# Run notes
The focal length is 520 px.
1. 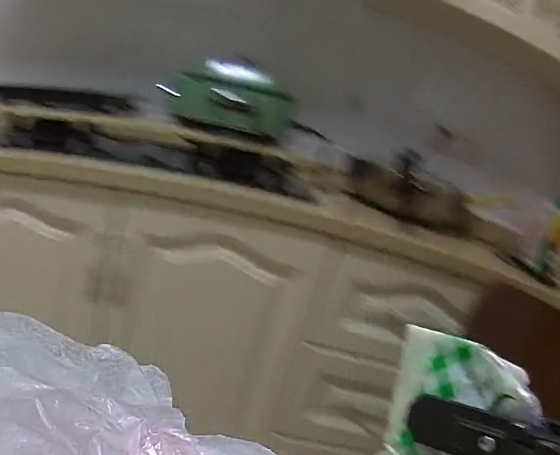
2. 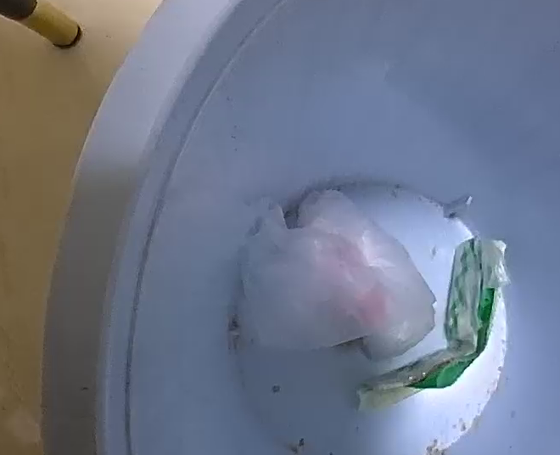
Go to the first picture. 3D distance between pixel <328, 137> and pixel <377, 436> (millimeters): 782
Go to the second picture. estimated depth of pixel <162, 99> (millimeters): 80
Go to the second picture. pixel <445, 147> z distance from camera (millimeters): 184
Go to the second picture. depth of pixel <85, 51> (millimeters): 527
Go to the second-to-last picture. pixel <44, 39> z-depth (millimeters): 1339
